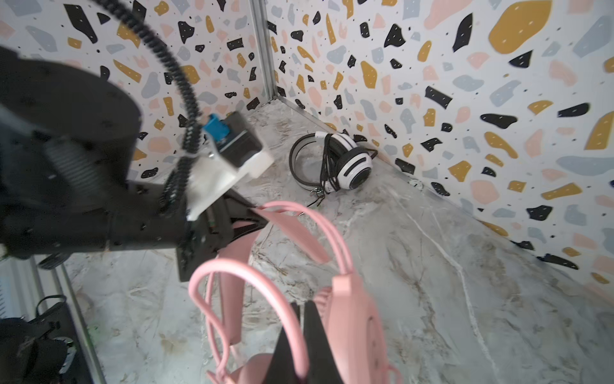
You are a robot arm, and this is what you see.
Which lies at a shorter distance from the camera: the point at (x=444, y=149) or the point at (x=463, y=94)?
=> The point at (x=463, y=94)
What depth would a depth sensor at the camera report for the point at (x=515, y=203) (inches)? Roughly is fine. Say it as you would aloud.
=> Seventeen inches
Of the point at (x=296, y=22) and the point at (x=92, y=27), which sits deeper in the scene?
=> The point at (x=296, y=22)
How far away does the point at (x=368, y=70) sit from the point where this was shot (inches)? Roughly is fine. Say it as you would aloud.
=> Twenty inches
